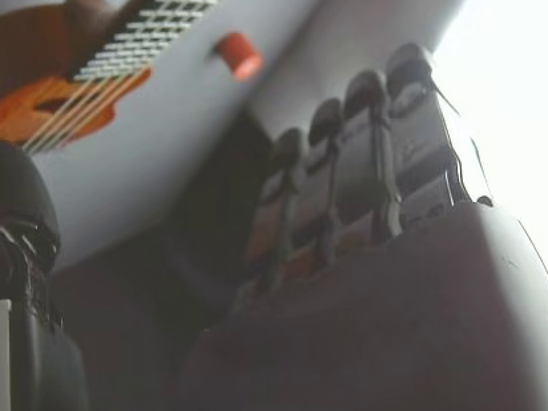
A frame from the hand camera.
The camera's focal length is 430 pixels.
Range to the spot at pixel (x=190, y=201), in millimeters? 693 millimeters.
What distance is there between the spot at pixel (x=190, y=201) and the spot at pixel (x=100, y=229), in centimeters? 15.4 centimeters.
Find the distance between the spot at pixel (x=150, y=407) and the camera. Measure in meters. 0.613 meters.
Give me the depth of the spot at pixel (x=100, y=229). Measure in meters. 0.583 meters.
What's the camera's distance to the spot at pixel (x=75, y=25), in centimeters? 17.4 centimeters.
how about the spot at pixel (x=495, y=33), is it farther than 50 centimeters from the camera No.
